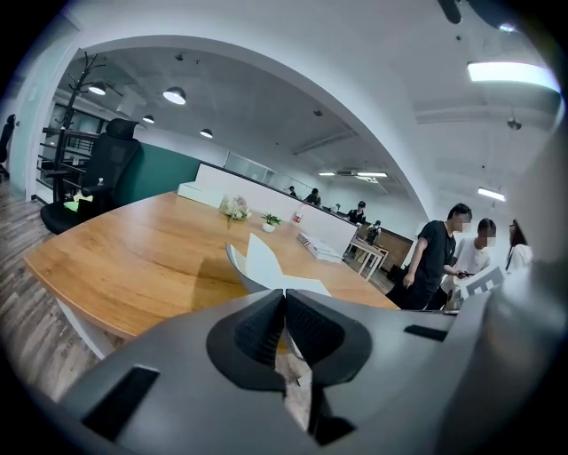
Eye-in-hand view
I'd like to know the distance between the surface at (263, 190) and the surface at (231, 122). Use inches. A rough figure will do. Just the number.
185
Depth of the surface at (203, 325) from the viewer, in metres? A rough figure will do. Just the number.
0.05
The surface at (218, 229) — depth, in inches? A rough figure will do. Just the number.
18
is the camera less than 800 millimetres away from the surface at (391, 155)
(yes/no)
no
